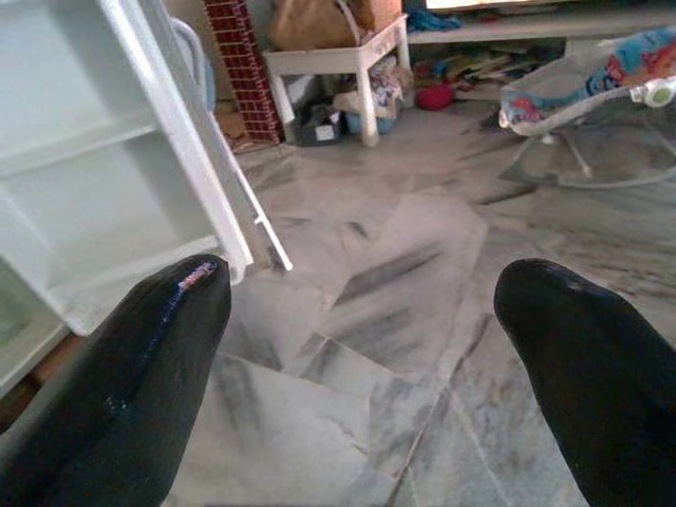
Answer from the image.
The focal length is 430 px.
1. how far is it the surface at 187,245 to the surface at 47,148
10.8 inches
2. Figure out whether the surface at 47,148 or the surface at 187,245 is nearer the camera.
the surface at 47,148
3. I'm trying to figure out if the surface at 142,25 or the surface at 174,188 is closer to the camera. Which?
the surface at 142,25
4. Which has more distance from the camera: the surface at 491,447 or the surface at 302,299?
the surface at 302,299
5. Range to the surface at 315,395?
38.4 inches
